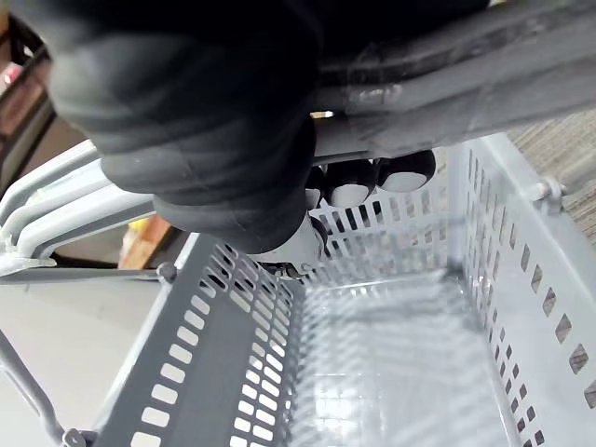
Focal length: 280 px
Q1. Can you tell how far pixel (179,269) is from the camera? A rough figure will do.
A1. Around 10in

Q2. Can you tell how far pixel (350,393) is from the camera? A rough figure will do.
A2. Around 12in

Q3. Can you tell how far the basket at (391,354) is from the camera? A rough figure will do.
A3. Around 12in

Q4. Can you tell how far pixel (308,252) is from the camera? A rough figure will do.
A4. Around 5in

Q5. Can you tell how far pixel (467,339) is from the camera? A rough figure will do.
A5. Around 11in

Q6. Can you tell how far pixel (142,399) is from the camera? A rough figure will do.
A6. Around 7in

